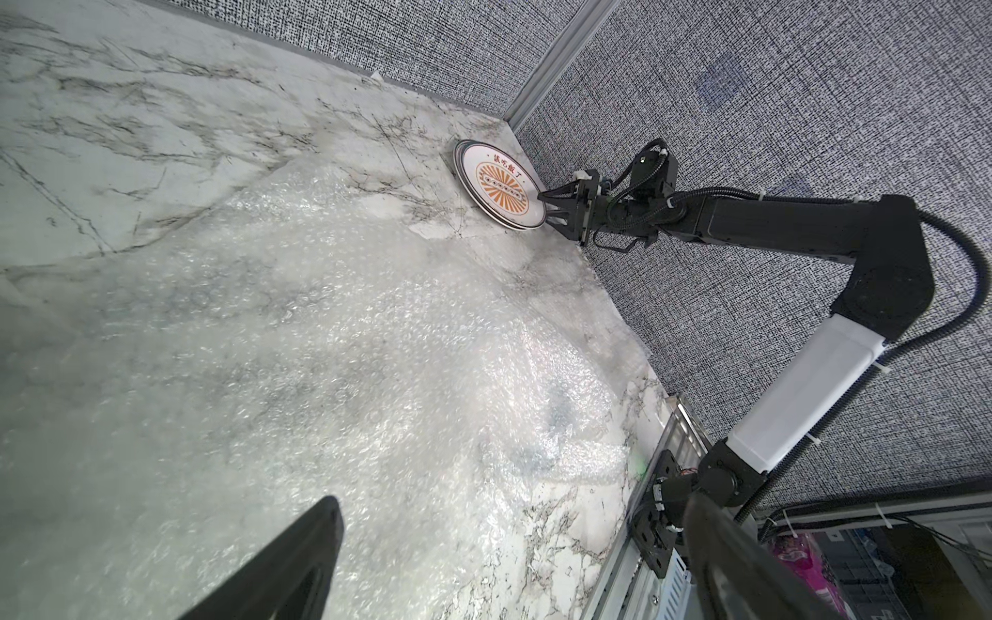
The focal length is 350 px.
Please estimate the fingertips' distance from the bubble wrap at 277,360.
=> 9.9 in
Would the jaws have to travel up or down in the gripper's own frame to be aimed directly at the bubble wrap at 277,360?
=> down
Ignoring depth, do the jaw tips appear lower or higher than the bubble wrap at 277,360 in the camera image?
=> lower
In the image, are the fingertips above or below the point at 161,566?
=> above
